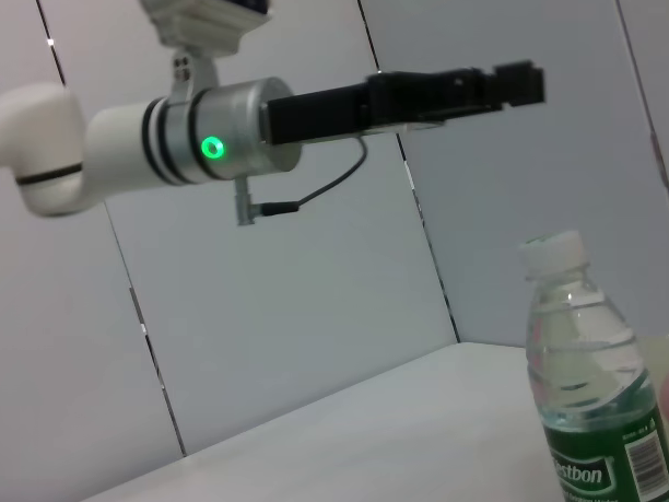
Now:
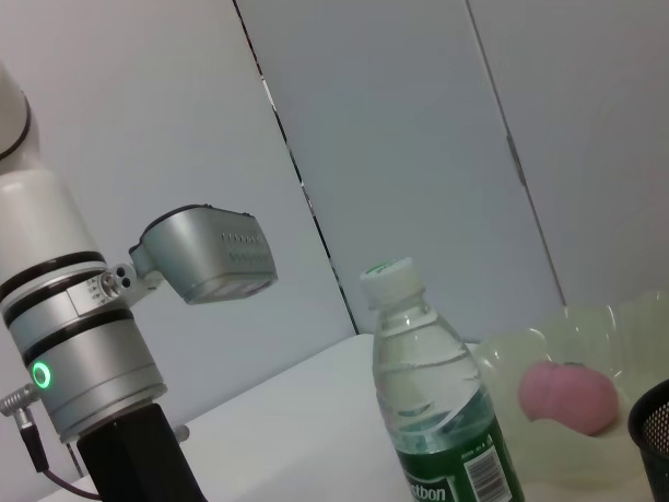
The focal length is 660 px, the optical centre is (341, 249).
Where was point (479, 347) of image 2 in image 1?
hidden
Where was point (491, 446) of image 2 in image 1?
[653, 431]
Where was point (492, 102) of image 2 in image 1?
[635, 100]
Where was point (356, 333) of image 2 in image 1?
[458, 341]
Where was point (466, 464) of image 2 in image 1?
[627, 446]
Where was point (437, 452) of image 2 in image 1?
[596, 431]
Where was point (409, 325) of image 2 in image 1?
[571, 301]
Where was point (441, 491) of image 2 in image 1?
[597, 473]
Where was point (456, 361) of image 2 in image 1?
[622, 344]
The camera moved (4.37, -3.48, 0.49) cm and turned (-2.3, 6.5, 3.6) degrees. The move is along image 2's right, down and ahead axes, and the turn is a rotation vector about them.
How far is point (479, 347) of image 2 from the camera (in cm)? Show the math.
Same point in image 1: hidden, so can't triangulate
Depth ≈ 56.5 cm
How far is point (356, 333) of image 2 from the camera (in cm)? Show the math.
Same point in image 1: (458, 341)
Lens distortion: small
Without the rotation = (458, 341) rotated by (2.3, -6.5, -3.6) degrees = (386, 308)
Parallax in x = 386 - 356 = 30 px
Pixels from centre = 386 - 341 = 45 px
Depth = (focal length × move right - pixels from centre × move ahead) / parallax = (660 × 4.37 - 45 × 0.49) / 30 = (2884.2 - 22.05) / 30 = 2862.15 / 30 = 95.4 cm
